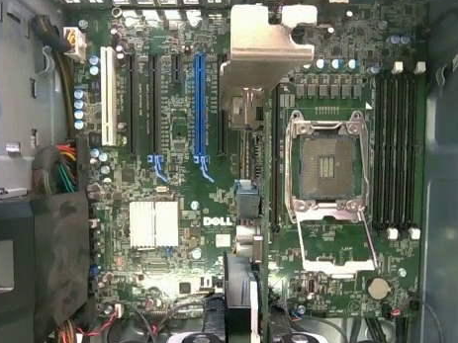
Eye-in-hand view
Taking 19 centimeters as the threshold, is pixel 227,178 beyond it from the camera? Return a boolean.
true
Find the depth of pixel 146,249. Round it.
35 centimeters
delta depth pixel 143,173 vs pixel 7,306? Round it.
13 centimeters
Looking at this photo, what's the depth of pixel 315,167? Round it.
36 centimeters
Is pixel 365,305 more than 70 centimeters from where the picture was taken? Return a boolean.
false
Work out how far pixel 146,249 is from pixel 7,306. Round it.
14 centimeters
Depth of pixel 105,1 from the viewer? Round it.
34 centimeters
